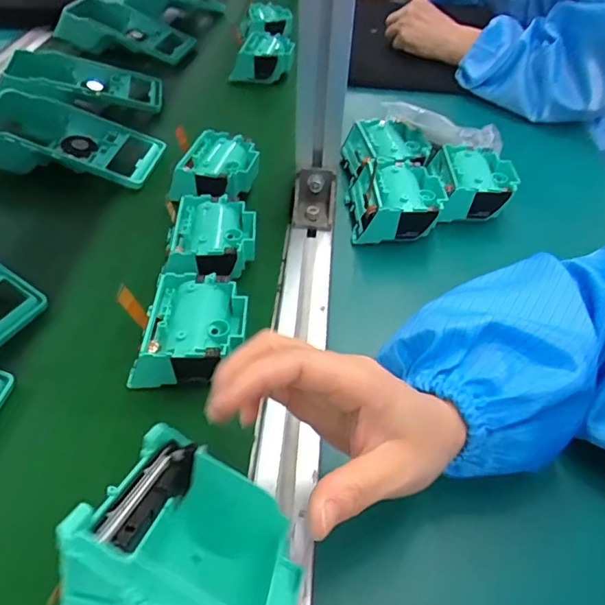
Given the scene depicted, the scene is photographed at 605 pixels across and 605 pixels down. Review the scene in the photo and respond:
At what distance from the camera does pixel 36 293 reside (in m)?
0.38

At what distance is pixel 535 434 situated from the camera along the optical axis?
0.26m

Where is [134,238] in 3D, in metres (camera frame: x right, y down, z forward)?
(-0.155, -0.059, 0.451)

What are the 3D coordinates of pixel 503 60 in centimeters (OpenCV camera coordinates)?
(23.9, -28.8, 58.3)

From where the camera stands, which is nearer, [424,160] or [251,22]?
[424,160]

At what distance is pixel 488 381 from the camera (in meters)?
0.26

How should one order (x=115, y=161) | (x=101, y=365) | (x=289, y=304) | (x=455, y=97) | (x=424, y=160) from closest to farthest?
(x=101, y=365) < (x=289, y=304) < (x=424, y=160) < (x=115, y=161) < (x=455, y=97)

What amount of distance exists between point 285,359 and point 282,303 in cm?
20.4

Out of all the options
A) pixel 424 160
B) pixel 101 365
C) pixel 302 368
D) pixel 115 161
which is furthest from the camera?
pixel 115 161

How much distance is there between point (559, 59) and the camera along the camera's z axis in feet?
1.79

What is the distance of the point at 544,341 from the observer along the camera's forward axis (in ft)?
0.87

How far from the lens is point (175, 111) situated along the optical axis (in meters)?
0.76

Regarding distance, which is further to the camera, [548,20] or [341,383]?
[548,20]

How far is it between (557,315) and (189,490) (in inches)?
8.63

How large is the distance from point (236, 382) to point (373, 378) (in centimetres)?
5.8

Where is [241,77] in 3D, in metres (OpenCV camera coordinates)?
(-0.082, -0.299, 0.653)

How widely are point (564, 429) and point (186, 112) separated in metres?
0.70

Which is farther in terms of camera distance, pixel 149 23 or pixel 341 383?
pixel 149 23

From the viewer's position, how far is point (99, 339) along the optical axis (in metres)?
0.37

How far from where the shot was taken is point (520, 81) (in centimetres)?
58.4

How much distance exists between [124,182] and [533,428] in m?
0.42

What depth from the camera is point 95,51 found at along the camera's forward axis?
0.73 meters

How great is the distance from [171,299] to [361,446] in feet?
0.61
